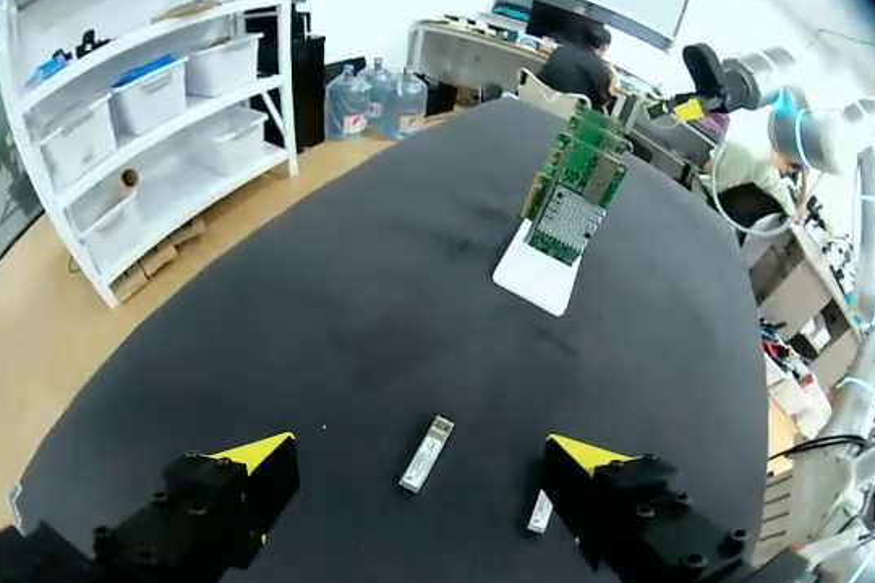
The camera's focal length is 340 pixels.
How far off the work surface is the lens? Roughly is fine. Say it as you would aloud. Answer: Two hundred thirty-five millimetres.
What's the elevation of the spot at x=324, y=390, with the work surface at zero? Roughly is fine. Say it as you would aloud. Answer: Zero millimetres.
